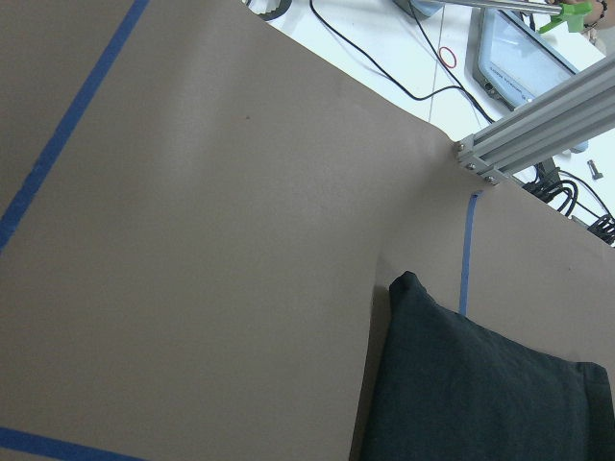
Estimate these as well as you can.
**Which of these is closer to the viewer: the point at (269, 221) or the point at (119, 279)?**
The point at (119, 279).

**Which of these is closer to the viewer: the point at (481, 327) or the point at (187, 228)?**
The point at (187, 228).

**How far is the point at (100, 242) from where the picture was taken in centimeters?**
Roughly 31 centimetres.

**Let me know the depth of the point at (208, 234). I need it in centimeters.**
Roughly 35 centimetres.

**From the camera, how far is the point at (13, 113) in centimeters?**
Roughly 31 centimetres.

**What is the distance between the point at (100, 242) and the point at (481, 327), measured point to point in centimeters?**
Roughly 38 centimetres.

